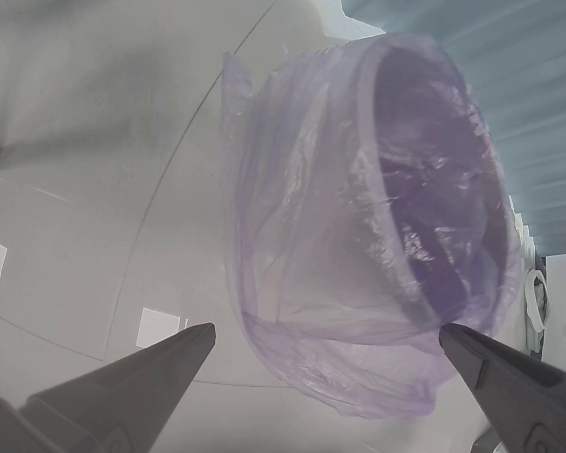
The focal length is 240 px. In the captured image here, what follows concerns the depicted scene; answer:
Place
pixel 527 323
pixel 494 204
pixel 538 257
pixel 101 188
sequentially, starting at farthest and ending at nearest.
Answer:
1. pixel 538 257
2. pixel 527 323
3. pixel 101 188
4. pixel 494 204

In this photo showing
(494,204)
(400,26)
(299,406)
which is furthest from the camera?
(400,26)

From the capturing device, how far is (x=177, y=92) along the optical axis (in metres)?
0.290

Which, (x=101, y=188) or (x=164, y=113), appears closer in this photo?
(x=101, y=188)

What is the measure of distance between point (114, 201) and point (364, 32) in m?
0.681

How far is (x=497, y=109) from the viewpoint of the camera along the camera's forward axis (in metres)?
0.526

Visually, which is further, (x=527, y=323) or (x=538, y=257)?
(x=538, y=257)

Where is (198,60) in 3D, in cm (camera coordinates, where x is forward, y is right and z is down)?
(30.5, -13.2, -23.8)

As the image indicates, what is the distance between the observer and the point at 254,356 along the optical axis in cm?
30.2

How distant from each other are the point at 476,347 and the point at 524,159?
1039 millimetres

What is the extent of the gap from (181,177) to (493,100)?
783 mm

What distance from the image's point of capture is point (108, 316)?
9.19 inches

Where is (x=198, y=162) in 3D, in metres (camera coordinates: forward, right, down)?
(0.298, -0.108, -0.079)

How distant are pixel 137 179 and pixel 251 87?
0.213 m

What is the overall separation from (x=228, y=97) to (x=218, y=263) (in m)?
0.225

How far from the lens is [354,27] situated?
1.605ft

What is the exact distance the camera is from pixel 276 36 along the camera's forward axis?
1.224ft

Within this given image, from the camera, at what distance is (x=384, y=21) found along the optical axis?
1.513 feet

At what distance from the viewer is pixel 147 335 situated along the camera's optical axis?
9.83 inches

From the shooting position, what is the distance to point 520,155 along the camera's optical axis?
2.015ft

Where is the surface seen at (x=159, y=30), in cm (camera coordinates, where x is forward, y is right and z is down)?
(27.8, -19.5, -28.0)

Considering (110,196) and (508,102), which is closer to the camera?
(110,196)

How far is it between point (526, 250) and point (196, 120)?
1849mm
